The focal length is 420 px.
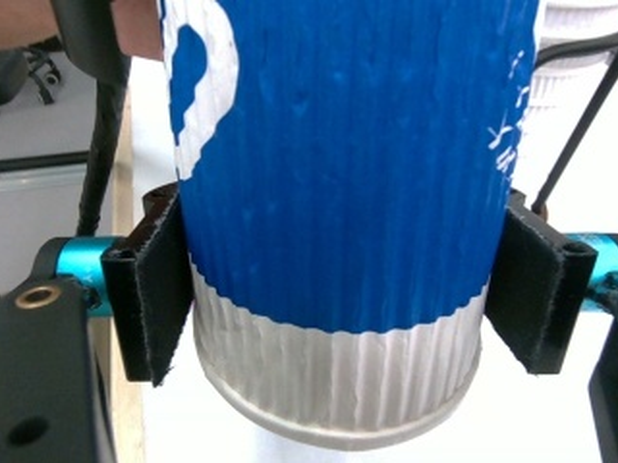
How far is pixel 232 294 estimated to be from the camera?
7.8cm

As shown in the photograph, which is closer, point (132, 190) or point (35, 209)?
point (132, 190)

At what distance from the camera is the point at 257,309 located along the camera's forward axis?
7.7 cm

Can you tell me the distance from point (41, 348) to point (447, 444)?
6.91 inches

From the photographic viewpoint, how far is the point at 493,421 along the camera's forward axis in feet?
0.62

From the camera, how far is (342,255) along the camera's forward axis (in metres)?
0.07

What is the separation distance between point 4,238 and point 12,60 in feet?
3.00

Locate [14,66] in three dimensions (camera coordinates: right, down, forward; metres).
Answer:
(-0.253, -0.142, 0.349)

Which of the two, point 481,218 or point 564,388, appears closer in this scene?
point 481,218

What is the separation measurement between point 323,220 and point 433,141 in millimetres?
20

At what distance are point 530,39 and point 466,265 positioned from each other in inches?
1.46

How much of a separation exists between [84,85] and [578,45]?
6.483 ft

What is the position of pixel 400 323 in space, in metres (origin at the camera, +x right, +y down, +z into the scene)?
(0.016, 0.016, 0.074)

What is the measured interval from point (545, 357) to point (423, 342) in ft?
0.09

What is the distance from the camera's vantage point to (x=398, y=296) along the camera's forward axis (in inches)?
2.83

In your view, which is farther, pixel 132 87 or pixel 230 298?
pixel 132 87

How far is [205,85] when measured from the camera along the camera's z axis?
64 mm

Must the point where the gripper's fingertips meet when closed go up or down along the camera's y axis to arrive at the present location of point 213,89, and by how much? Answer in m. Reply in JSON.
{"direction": "up", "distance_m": 0.028}

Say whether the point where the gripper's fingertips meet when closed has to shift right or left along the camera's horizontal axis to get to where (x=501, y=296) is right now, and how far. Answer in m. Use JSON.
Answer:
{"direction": "right", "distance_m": 0.038}

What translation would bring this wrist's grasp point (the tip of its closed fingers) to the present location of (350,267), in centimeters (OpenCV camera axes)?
(0.2, 0.0, -4.3)

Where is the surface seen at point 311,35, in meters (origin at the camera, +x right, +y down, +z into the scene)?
(0.000, -0.026, 0.055)

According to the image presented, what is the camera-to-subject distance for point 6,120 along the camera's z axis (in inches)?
59.75

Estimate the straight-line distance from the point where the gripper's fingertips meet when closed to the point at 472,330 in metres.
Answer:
0.04

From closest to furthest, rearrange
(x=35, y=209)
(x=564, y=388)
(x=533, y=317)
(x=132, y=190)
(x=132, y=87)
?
(x=533, y=317) < (x=564, y=388) < (x=132, y=190) < (x=132, y=87) < (x=35, y=209)

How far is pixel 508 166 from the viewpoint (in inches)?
2.85

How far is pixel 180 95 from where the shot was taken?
0.07m

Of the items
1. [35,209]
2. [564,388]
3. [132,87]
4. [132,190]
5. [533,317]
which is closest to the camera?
[533,317]
